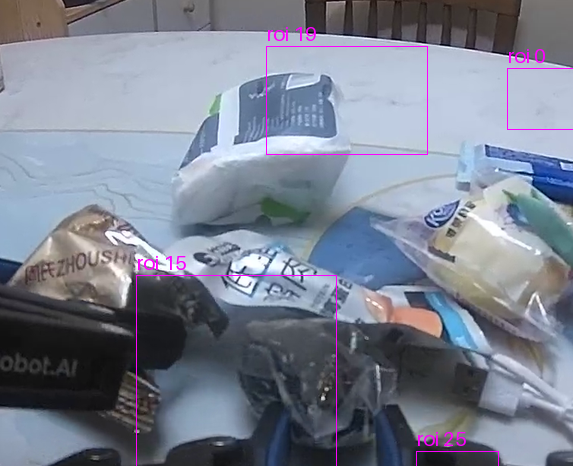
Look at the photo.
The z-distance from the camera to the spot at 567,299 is 23.8 cm.
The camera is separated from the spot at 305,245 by 28.1 cm.
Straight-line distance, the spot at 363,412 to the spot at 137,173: 25.9 cm.
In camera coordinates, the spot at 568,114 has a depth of 44.9 cm.
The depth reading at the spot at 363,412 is 13.4 cm.
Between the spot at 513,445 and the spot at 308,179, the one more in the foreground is the spot at 513,445.
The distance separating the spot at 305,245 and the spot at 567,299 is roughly 13.0 cm.
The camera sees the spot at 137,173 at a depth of 35.2 cm.
